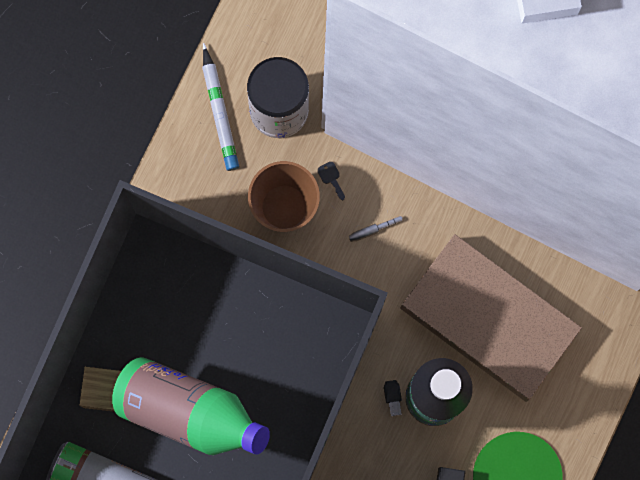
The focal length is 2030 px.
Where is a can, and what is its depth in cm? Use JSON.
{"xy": [278, 97], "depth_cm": 216.1}
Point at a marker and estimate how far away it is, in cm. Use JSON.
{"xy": [219, 112], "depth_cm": 226.8}
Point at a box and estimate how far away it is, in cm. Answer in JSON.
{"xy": [490, 318], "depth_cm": 221.5}
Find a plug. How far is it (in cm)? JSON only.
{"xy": [373, 229], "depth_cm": 225.4}
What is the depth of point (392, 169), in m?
2.275
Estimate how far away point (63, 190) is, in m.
3.073
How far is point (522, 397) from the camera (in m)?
2.223
